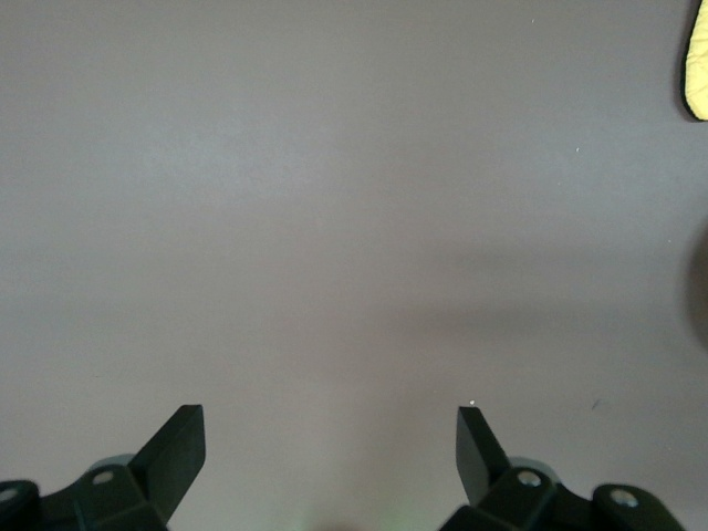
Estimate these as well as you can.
Measured from the camera, the point at (620, 304) is 62 centimeters away.
From the lens, the point at (220, 85) is about 58 centimeters away.
The estimated depth of the point at (647, 489) from the camera is 67 centimeters.
The distance separating the point at (647, 489) and the point at (220, 85) is roughly 88 centimeters.
The scene depth at the point at (153, 168) is 61 centimeters.
The point at (121, 116) lies at roughly 59 centimeters from the camera.
